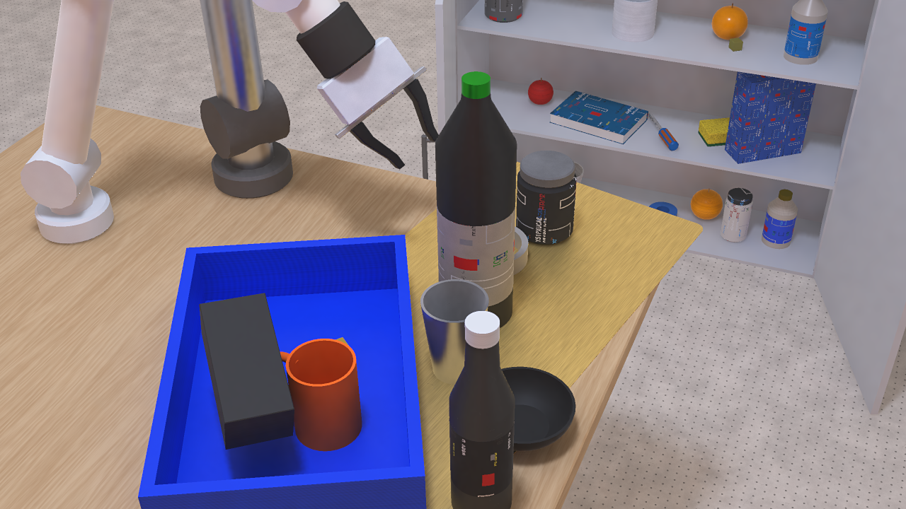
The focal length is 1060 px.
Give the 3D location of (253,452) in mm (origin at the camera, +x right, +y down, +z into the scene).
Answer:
(-206, 204, 1099)

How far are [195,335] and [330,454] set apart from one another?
0.782 ft

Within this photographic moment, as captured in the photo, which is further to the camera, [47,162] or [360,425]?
[47,162]

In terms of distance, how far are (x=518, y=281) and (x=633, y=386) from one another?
0.907 m

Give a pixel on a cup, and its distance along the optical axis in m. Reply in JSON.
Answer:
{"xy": [446, 333], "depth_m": 1.123}

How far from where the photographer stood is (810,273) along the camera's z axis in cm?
242.8

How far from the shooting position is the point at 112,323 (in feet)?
4.171

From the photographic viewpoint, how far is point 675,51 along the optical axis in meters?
2.264

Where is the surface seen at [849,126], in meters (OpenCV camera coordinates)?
(0.815, -0.263, 2.188)

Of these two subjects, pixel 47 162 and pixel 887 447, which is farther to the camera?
pixel 887 447

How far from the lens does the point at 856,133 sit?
215.4cm

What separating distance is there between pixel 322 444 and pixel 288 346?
0.172 m

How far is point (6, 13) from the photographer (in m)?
3.651

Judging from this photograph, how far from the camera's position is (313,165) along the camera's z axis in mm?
1549

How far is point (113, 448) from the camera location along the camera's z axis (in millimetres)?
1110

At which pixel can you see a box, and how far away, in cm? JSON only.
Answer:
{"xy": [246, 370], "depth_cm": 102.8}

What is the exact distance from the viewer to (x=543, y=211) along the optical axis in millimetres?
1345

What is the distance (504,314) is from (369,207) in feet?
1.007

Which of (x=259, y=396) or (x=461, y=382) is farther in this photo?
(x=259, y=396)
